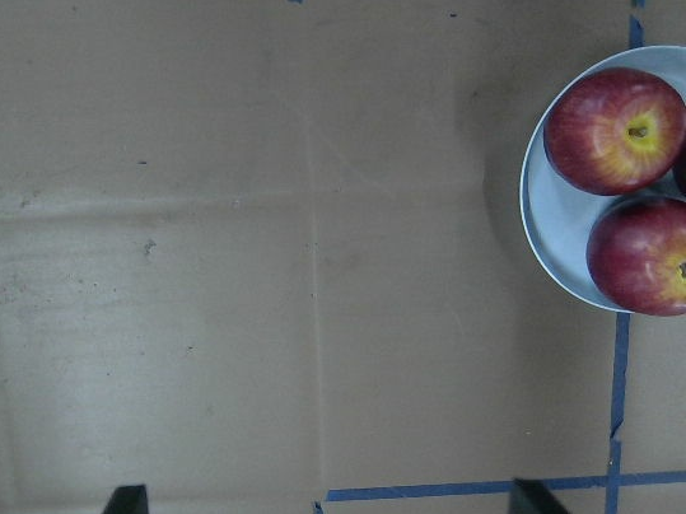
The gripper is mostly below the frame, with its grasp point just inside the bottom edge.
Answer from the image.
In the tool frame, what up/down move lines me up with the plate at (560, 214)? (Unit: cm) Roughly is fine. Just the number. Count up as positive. 8
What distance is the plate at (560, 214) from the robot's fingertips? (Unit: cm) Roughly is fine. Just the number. 35
